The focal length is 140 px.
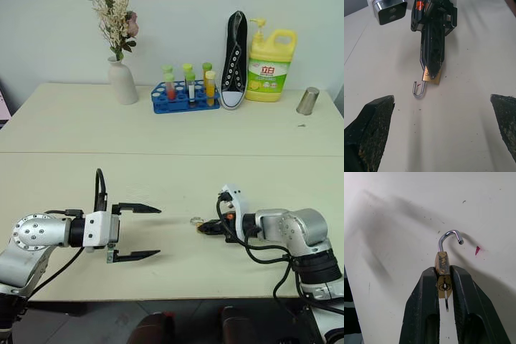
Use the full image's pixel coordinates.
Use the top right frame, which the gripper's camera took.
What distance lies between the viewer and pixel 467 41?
21.7cm

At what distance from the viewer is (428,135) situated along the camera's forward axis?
6.06 inches

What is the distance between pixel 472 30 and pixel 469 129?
16.3 cm

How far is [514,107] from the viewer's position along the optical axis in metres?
0.074

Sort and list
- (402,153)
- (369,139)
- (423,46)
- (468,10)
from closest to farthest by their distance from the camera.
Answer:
(369,139)
(402,153)
(423,46)
(468,10)

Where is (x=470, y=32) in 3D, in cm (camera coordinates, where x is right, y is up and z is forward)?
(6.6, 8.6, 22.6)

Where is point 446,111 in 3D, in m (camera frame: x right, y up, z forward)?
(0.019, -0.029, 0.163)

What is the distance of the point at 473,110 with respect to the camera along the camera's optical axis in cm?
15.1

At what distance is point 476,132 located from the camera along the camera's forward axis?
13.7 cm

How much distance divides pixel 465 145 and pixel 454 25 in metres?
0.142

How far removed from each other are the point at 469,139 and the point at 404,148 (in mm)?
71

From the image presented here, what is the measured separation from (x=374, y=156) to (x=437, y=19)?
16.0cm

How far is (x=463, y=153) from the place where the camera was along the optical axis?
0.131 m

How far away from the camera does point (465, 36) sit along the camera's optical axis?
8.86 inches

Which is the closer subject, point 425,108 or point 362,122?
point 362,122

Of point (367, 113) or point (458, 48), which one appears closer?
point (367, 113)

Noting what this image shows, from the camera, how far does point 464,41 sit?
8.68 inches
